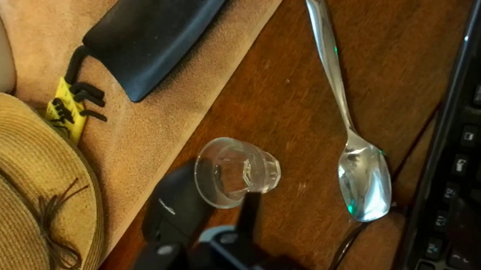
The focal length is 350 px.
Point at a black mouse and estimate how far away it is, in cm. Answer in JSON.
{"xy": [178, 212], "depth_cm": 30.9}
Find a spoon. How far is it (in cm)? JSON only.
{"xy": [364, 178], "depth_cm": 25.7}
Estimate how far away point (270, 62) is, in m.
0.303
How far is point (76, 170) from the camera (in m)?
0.365
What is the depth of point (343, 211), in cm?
27.9
